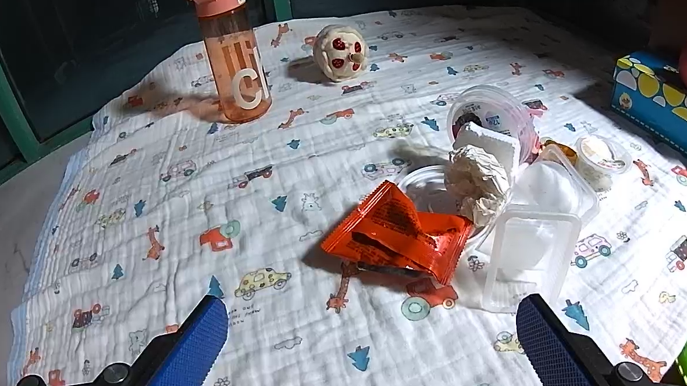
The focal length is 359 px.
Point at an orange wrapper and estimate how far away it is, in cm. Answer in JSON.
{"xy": [399, 236], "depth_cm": 26.8}
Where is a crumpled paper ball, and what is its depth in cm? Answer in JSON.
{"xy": [478, 181], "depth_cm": 28.0}
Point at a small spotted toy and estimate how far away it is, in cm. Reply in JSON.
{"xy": [341, 53], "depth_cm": 49.5}
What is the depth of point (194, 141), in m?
0.458
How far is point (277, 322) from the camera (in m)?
0.261
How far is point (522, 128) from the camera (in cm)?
30.6
